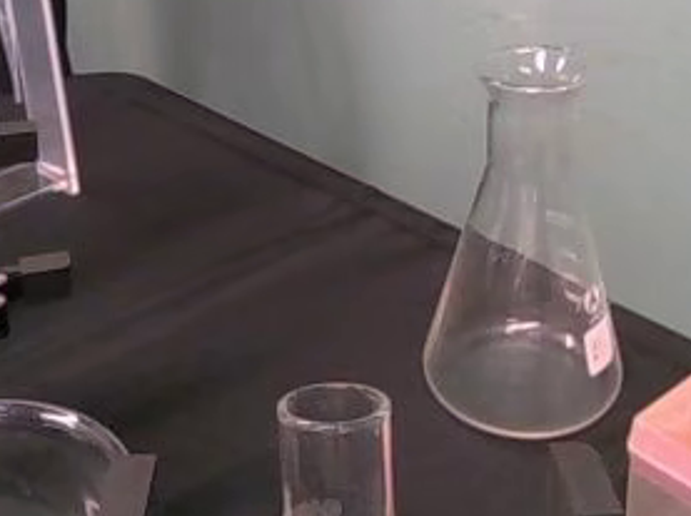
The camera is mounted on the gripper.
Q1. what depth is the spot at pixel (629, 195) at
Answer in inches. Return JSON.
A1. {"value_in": 33.0}

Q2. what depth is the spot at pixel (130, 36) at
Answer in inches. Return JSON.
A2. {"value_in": 55.5}

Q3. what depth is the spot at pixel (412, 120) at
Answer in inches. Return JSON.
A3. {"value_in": 39.9}

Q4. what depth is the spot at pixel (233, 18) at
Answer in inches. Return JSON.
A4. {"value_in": 46.9}

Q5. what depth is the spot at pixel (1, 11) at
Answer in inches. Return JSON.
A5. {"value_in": 23.1}

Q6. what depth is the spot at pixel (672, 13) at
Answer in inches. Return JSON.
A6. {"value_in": 29.0}

